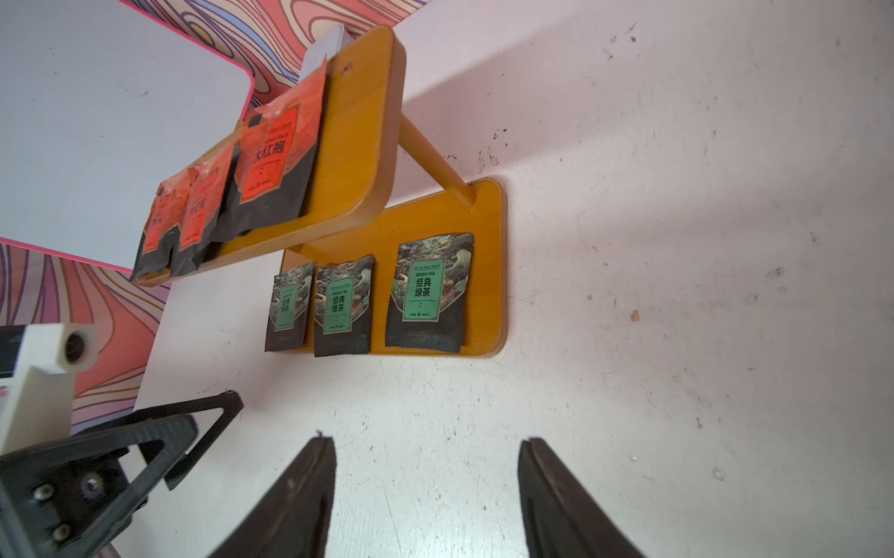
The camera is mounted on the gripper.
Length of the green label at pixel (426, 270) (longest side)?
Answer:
0.048 m.
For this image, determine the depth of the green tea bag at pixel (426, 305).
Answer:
0.249 m.
